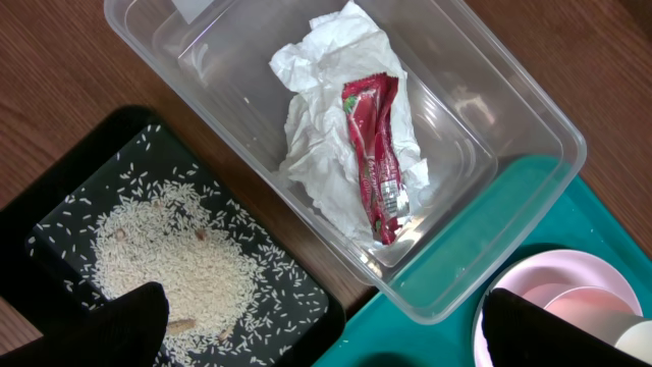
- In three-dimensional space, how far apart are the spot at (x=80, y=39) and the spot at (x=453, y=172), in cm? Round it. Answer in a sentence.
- The vector from the spot at (x=80, y=39) to the spot at (x=453, y=172) has a length of 38 cm.
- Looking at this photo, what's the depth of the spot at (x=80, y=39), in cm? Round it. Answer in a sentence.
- The spot at (x=80, y=39) appears at a camera distance of 30 cm.
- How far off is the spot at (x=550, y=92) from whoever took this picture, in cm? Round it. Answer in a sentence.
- In this image, the depth of the spot at (x=550, y=92) is roughly 36 cm.
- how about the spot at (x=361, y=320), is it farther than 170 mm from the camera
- Yes.
